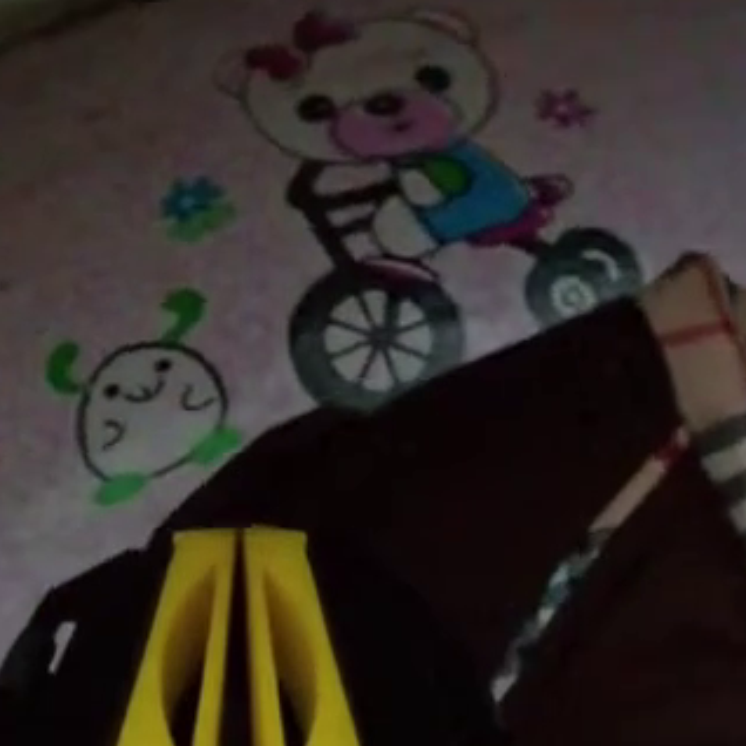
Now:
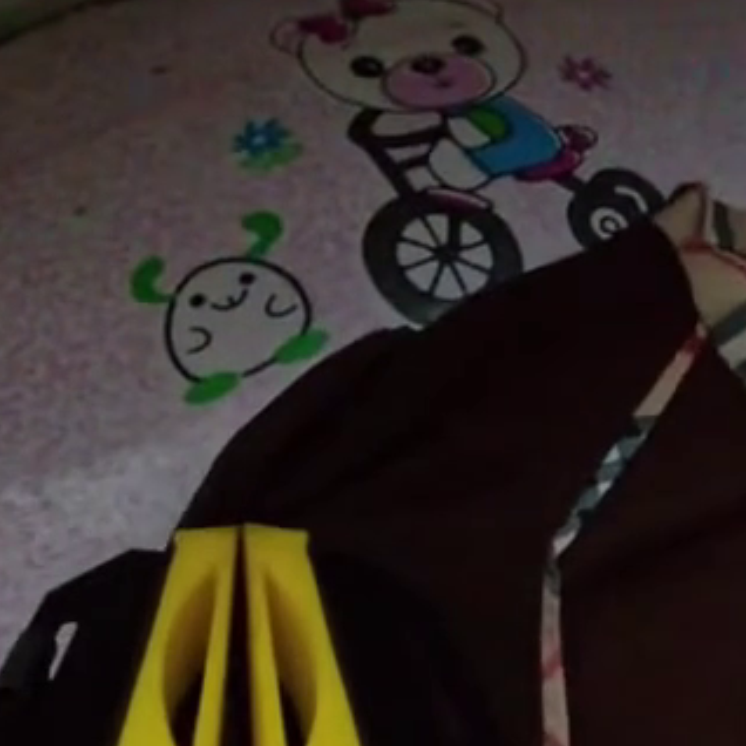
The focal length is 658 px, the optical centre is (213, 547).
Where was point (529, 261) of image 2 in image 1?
[473, 346]
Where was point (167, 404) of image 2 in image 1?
[76, 505]
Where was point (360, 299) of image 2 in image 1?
[280, 391]
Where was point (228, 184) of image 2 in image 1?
[153, 255]
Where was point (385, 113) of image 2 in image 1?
[330, 166]
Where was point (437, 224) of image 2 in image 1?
[373, 301]
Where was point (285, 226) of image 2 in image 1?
[208, 305]
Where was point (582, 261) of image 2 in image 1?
[538, 343]
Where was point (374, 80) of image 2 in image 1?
[322, 125]
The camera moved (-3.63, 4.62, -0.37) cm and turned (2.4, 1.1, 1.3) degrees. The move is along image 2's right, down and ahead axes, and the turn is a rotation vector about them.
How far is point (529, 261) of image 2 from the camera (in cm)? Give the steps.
In image 1: (473, 346)
Lens distortion: too large to triangulate
Depth: about 22.2 cm
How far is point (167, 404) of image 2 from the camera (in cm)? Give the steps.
In image 1: (76, 505)
Lens distortion: small
With the camera's turn undone = (76, 505) rotated by (-2.4, -1.1, -1.3) degrees = (62, 536)
Parallax in y = 536 - 404 = 132 px
Pixels from centre = 536 - 547 = -11 px
Depth = (focal length * move down - pixels from centre * move ahead) / parallax = (658 * 4.62 - (-11) * (-0.37)) / 132 = (3039.96 - 4.07) / 132 = 3035.89 / 132 = 23.0 cm
